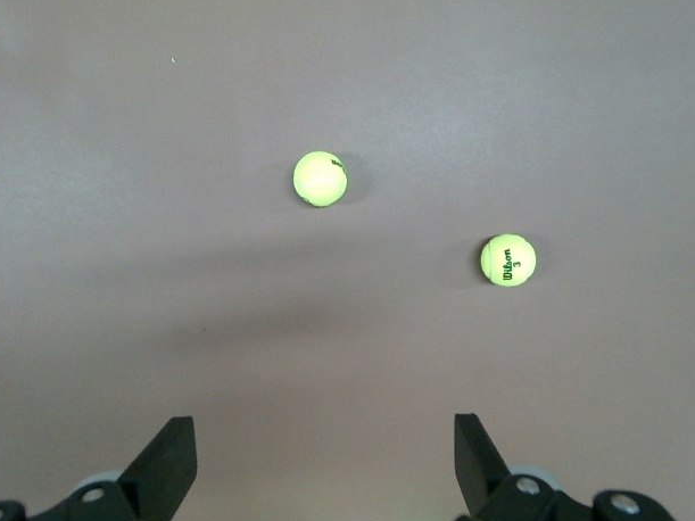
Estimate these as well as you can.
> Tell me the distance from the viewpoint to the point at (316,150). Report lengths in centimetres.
58.5cm
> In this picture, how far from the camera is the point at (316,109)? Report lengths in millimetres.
575mm
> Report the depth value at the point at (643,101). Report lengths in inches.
22.0in
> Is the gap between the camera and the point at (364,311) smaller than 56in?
yes
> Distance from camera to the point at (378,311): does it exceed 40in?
no
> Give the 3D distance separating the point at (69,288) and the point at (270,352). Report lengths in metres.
0.301m
